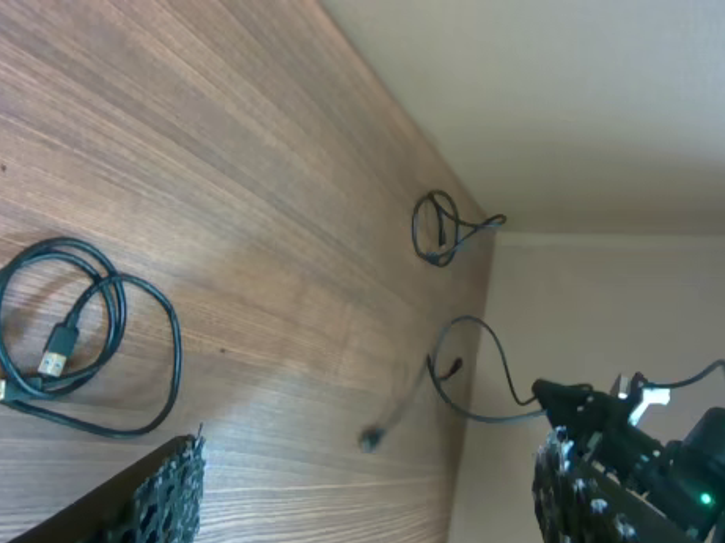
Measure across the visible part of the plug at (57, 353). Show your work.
Physical size: about 3.3 cm
Edges: (49, 375), (68, 324)
Size in the image = sqrt((68 - 49)^2 + (375 - 324)^2) = 54 px
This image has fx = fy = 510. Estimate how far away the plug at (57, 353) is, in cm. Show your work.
Distance from the camera = focal length * physical size / size in the image = 510 * 3.3 / 54 = 31.2 cm
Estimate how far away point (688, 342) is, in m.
0.841
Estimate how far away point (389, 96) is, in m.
0.677
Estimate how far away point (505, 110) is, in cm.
66.8
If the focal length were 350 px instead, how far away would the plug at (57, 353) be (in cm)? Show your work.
Distance from the camera = focal length * physical size / size in the image = 350 * 3.3 / 54 = 21.4 cm
